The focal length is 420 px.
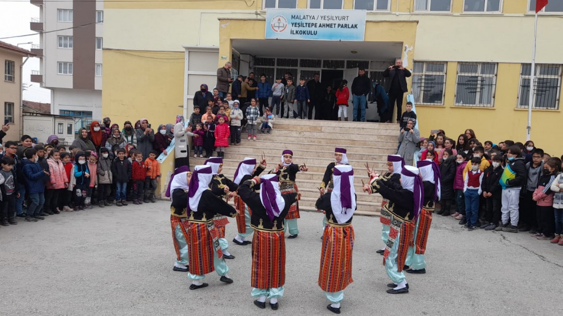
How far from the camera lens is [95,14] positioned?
4102 centimetres

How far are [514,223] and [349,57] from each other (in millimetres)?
10312

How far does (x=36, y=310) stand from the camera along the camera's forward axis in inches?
183

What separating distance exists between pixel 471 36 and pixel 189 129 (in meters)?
10.9

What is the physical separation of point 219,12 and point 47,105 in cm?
4286

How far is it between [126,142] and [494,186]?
9.39 m

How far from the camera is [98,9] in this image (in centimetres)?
4128

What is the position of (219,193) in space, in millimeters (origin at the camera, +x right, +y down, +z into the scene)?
(-868, 497, 5800)

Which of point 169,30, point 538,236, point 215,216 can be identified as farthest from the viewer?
point 169,30

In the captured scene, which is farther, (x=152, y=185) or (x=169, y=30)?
(x=169, y=30)

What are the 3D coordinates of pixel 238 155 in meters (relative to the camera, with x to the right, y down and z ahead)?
(-1.31, -0.08, 12.85)

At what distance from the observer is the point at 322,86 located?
1667 cm

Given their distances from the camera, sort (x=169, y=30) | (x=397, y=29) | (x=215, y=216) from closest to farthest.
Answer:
1. (x=215, y=216)
2. (x=397, y=29)
3. (x=169, y=30)

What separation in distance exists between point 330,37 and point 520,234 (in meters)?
8.96

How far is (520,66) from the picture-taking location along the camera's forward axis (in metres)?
15.2

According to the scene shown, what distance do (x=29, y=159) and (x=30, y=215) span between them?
1.17m

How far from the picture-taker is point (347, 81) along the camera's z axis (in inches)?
695

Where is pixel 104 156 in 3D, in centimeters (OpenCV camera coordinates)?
(-435, -3, 1034)

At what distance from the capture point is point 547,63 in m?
15.1

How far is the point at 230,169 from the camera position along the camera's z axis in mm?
12162

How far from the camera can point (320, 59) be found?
58.6 feet

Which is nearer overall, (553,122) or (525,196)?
(525,196)
